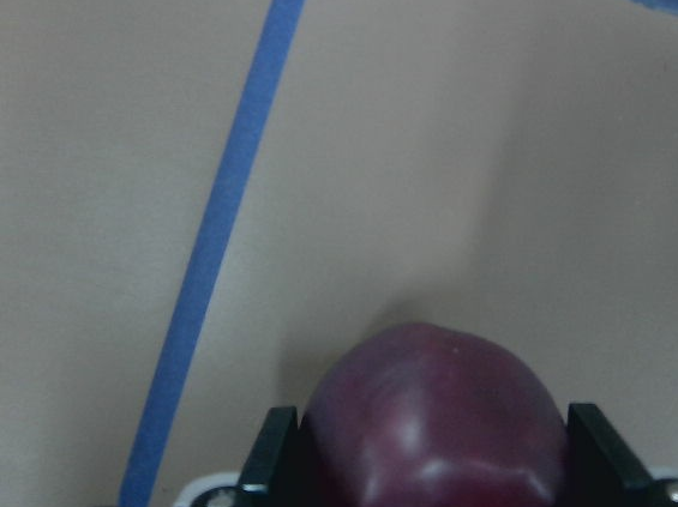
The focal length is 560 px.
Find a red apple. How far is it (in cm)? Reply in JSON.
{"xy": [427, 422], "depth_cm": 12.5}
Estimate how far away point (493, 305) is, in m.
0.195
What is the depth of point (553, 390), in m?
0.199
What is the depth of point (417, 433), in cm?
12.4
